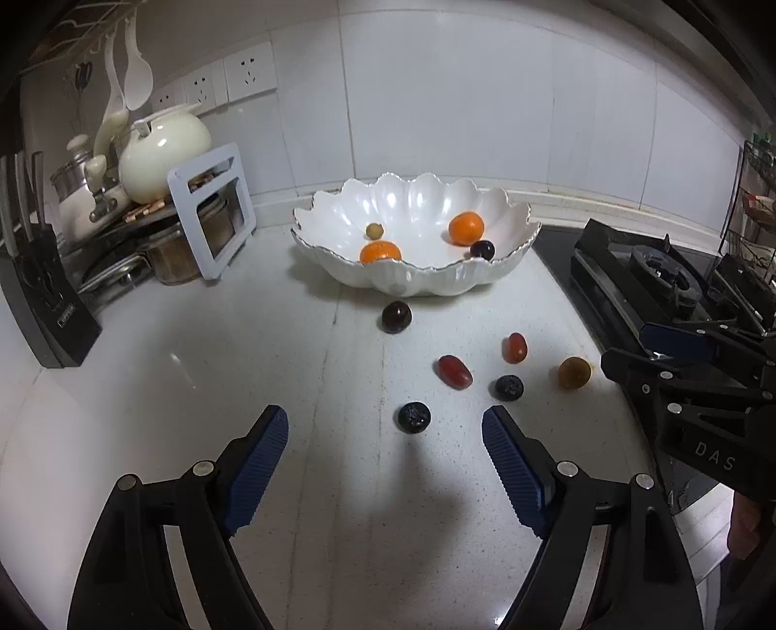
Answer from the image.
Input: Exceeds 0.47 in in width: the blueberry near (413, 416)?
A. No
B. Yes
Output: B
Input: Checking: how far is the red fruit near (454, 372) from the scalloped bowl near (416, 211)?
A. 19.0 in
B. 11.6 in
Output: B
Input: Please compare the scalloped bowl and the red fruit near (454, 372) and say which is nearer to the camera.
A. the scalloped bowl
B. the red fruit
Output: B
